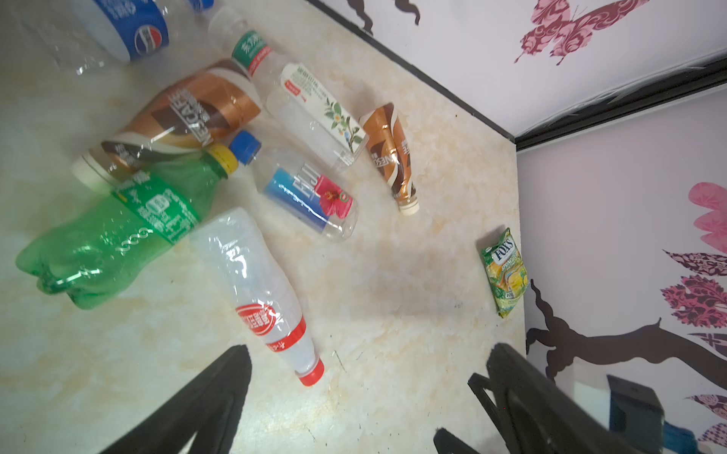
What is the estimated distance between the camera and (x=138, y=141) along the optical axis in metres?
0.220

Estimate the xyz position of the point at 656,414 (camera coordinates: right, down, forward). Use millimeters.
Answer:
(182, 109, 159)

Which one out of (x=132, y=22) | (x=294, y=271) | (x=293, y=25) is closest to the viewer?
(x=132, y=22)

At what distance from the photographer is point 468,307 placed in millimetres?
514

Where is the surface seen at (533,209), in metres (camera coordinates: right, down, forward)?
(0.481, -0.047, 0.710)

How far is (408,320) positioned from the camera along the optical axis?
1.393 ft

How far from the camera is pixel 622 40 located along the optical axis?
452mm

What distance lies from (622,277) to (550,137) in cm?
36.4

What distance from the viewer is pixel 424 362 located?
17.14 inches

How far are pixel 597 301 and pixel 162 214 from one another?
80.2cm

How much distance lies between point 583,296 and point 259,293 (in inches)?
28.13

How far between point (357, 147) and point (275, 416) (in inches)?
12.31

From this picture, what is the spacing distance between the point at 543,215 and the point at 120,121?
2.797 feet

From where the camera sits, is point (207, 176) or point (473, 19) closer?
point (207, 176)

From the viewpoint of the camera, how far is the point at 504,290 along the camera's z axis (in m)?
0.549

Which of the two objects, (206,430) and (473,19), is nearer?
(206,430)

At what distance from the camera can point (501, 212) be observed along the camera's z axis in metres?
0.624

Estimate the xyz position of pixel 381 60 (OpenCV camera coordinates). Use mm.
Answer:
(33, -281, 445)

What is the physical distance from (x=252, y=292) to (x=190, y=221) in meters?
0.082

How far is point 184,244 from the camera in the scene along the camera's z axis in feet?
0.873

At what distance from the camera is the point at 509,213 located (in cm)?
64.1

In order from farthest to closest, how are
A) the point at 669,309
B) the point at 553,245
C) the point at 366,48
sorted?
the point at 553,245 → the point at 669,309 → the point at 366,48

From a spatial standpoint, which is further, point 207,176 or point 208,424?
point 207,176
